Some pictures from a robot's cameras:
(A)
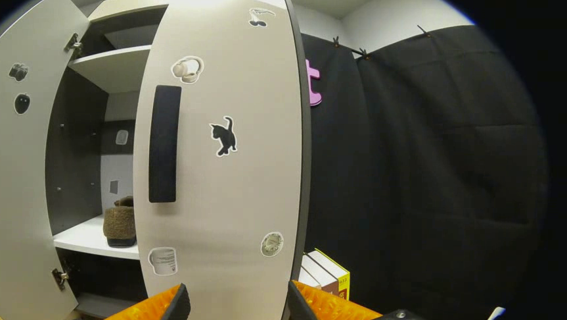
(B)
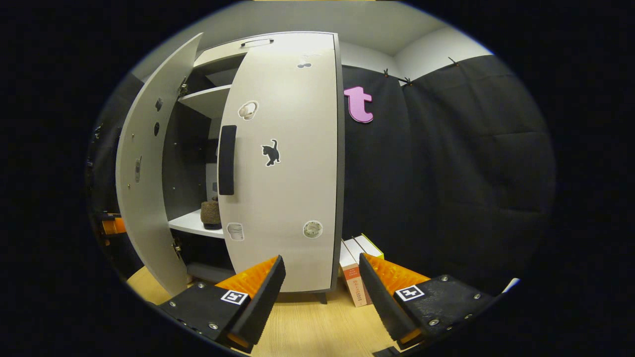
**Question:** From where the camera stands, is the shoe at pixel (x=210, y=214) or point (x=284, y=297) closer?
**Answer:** Looks like the shoe at pixel (x=210, y=214).

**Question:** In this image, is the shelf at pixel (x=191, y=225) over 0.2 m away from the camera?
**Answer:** yes

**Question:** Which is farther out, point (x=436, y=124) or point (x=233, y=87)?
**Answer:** point (x=436, y=124)

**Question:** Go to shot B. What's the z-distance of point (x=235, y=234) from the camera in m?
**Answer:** Its depth is about 0.303 m.

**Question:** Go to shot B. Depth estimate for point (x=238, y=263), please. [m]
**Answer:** About 0.311 m.

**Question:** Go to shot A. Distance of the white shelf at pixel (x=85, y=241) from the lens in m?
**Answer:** The camera is 0.248 m from the white shelf at pixel (x=85, y=241).

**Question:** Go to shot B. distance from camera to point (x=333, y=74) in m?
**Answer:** It's 0.313 m away.

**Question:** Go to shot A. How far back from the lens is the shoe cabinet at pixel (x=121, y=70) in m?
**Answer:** 0.369 m from the camera.

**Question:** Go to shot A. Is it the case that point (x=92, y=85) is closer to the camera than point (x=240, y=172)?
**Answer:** no

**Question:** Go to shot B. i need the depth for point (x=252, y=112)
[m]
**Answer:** Roughly 0.288 m.

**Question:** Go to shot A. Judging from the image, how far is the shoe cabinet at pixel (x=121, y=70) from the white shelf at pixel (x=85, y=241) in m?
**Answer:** 0.481 m

